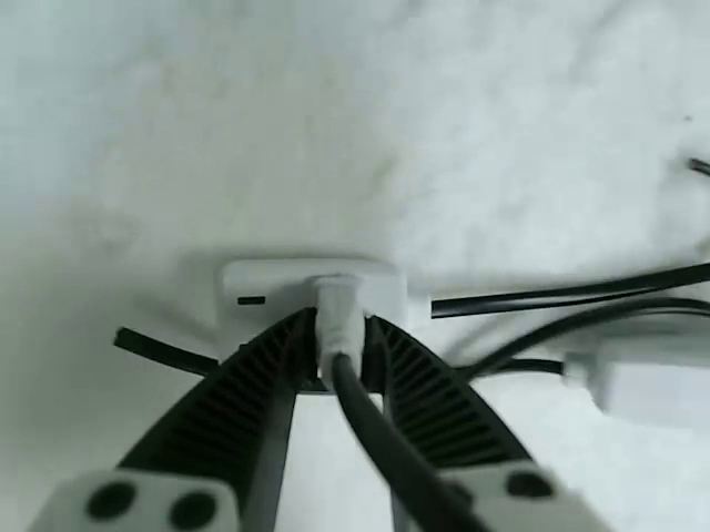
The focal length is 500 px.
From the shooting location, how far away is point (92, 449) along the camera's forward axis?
168 millimetres

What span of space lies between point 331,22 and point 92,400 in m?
0.142

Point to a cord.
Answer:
(533, 366)

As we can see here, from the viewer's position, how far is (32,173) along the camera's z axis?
153 mm

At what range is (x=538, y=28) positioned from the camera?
0.146m

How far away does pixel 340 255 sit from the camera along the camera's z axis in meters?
0.159

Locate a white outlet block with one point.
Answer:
[266, 284]

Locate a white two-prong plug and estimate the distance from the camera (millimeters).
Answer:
(337, 317), 131 millimeters

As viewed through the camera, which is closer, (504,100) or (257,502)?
(257,502)

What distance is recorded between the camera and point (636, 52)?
147mm

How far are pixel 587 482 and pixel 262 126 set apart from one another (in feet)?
0.519

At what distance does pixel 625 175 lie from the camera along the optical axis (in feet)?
0.504

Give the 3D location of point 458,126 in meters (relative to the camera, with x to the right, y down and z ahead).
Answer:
(0.028, -0.042, 0.152)

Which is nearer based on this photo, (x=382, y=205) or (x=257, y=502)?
(x=257, y=502)

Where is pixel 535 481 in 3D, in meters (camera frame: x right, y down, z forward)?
(0.026, 0.033, 0.078)

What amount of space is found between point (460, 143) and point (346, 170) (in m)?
0.036

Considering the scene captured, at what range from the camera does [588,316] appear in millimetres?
158

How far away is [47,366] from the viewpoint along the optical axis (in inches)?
6.43

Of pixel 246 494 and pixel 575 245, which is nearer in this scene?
pixel 246 494

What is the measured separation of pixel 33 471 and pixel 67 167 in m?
0.104
